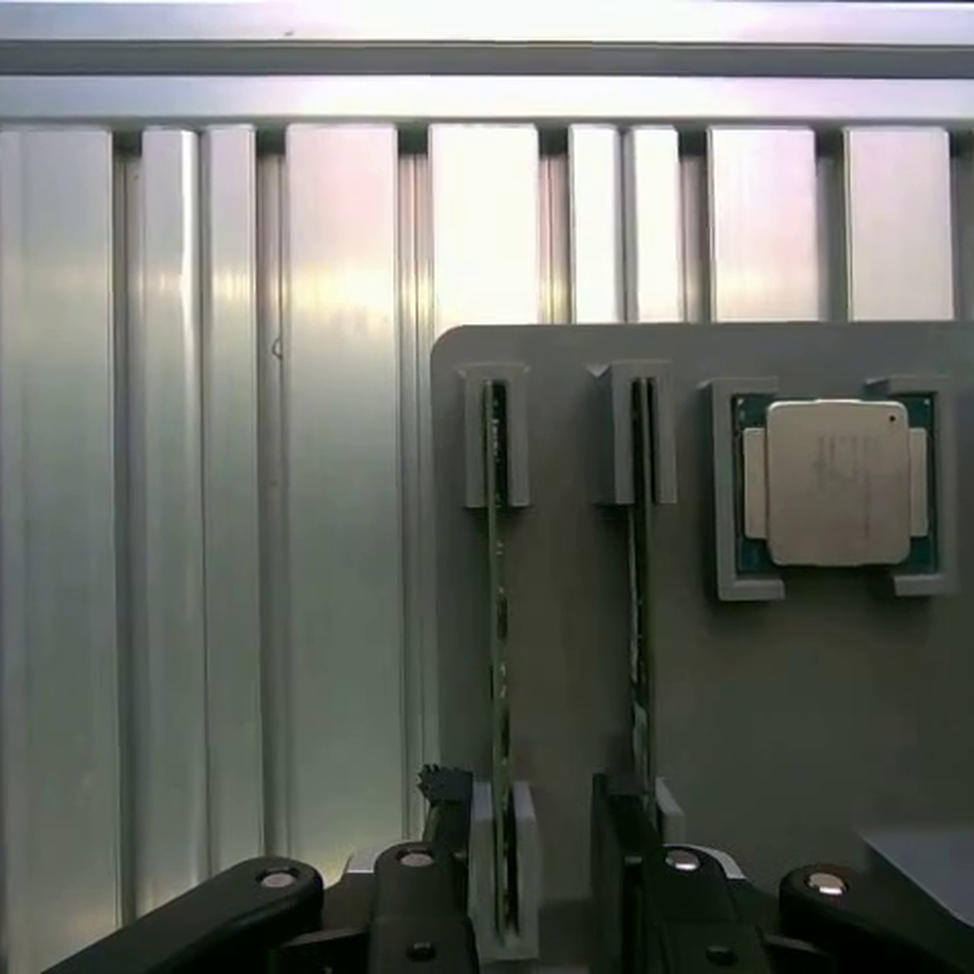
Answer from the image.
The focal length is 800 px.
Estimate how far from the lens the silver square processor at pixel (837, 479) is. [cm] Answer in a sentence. In this image, the depth of the silver square processor at pixel (837, 479) is roughly 20.6 cm.
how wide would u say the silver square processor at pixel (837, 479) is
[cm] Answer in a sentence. The physical width of the silver square processor at pixel (837, 479) comes out to 3.8 cm.
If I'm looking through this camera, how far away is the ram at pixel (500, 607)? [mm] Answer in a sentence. The range from the camera to the ram at pixel (500, 607) is 201 mm.
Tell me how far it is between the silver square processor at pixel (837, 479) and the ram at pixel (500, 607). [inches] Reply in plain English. Straight-line distance, the silver square processor at pixel (837, 479) to the ram at pixel (500, 607): 3.7 in.
